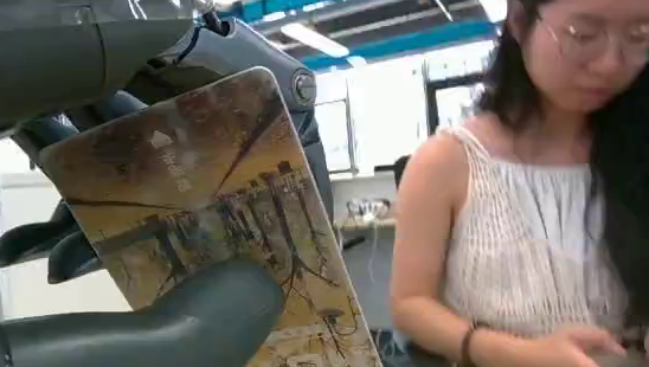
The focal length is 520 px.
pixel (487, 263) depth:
66.6 cm
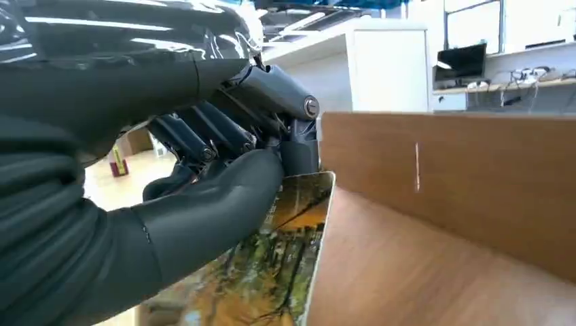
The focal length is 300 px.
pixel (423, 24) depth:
52.3 cm
